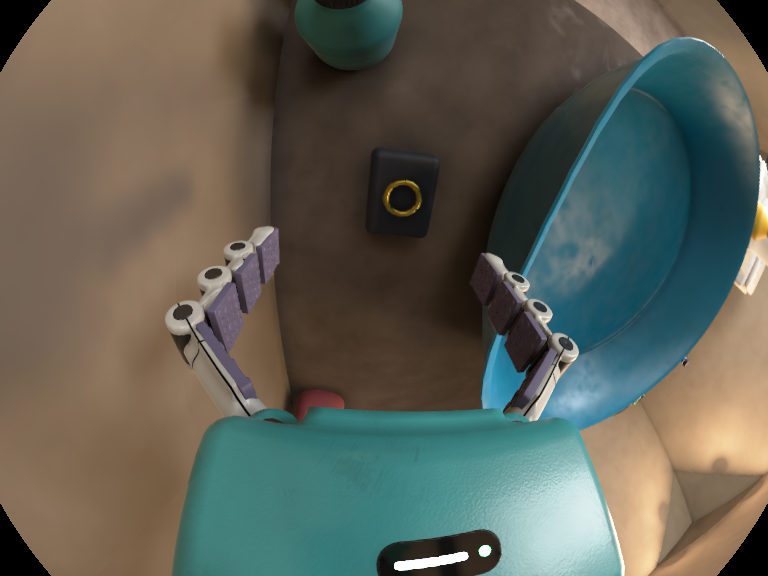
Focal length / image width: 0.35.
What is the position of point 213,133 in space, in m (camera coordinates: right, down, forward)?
(-0.124, -0.112, 0.142)

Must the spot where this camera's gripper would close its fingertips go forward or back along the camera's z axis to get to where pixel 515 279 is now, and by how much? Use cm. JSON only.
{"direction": "back", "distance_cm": 2.3}

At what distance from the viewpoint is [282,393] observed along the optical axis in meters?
0.47

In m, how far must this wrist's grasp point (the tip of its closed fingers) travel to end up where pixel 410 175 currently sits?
0.15

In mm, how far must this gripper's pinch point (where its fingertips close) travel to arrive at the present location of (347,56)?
181

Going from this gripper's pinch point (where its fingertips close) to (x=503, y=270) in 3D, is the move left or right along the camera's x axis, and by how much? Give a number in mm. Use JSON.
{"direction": "right", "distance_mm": 66}

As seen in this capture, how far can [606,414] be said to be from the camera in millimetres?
419

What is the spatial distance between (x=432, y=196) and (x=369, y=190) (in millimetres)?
69

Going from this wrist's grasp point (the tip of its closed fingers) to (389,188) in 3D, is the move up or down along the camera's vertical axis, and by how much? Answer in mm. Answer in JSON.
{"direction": "up", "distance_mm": 84}

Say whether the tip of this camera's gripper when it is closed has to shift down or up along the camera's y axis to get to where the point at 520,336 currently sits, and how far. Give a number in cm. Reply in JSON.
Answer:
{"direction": "down", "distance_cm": 4.0}

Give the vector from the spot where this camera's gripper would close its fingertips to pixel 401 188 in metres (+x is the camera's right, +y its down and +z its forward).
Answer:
(0.020, -0.087, 0.118)

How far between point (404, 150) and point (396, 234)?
0.314ft

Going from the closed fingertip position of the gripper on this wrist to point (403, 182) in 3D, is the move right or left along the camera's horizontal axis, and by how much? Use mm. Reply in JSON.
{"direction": "right", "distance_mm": 22}

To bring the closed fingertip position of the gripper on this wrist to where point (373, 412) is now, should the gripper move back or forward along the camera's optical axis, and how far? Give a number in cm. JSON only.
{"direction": "back", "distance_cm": 9.9}

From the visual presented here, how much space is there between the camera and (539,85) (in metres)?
0.22

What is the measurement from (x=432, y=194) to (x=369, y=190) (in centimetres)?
6.8

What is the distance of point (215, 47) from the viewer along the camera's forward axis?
99 millimetres

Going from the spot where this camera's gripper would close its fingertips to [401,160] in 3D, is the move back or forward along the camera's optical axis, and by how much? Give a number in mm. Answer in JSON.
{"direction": "forward", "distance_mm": 100}

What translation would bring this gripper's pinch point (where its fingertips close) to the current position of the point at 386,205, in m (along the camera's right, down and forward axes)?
(0.005, -0.069, 0.123)

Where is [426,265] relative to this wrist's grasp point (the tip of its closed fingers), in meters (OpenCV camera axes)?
(0.062, -0.014, 0.224)
